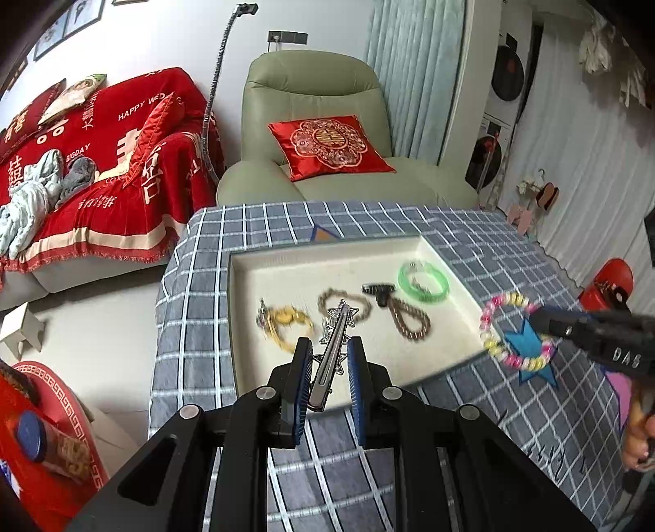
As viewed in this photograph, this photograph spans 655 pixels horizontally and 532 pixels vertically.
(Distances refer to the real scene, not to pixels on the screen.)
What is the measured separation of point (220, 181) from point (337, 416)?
2.449 ft

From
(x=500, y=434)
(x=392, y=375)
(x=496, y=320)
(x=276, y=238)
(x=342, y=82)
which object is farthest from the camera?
(x=342, y=82)

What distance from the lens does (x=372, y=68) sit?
118.9 centimetres

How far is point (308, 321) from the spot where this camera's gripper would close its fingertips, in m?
0.144

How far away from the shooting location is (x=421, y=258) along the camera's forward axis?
1.269 ft

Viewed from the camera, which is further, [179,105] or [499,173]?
[499,173]

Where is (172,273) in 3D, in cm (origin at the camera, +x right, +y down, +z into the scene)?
(-26.3, -1.1, 36.2)

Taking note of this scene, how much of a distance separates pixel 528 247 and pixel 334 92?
3.678ft

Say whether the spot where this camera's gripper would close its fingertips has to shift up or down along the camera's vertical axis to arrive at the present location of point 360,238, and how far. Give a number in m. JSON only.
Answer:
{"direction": "up", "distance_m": 0.094}

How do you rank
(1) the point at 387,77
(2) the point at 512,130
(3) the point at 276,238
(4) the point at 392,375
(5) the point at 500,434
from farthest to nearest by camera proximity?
(2) the point at 512,130 → (1) the point at 387,77 → (3) the point at 276,238 → (4) the point at 392,375 → (5) the point at 500,434

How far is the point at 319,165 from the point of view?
2.737 feet

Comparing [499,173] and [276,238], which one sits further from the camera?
[499,173]

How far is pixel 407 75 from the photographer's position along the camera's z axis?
980 mm

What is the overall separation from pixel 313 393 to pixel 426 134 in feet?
4.379

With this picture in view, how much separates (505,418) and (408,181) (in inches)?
33.21

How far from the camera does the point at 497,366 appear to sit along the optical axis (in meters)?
0.250

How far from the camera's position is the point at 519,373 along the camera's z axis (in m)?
0.242

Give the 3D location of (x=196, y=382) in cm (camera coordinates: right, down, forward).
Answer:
(-13.2, 10.0, 20.8)

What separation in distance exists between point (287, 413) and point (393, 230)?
41.2cm

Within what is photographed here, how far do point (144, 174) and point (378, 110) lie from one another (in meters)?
1.164

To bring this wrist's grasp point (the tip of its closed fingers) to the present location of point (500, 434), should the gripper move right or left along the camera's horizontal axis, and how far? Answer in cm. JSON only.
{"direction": "right", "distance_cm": 5.1}

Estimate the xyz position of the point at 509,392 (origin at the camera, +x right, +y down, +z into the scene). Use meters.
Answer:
(0.212, 0.134, 0.223)

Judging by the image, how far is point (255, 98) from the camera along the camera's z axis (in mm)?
913

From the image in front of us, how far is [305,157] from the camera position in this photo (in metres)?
0.844

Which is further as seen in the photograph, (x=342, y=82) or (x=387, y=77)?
(x=387, y=77)

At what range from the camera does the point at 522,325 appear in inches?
11.94

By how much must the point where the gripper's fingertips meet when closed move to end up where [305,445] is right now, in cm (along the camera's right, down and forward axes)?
(-2.1, 10.6, 5.0)
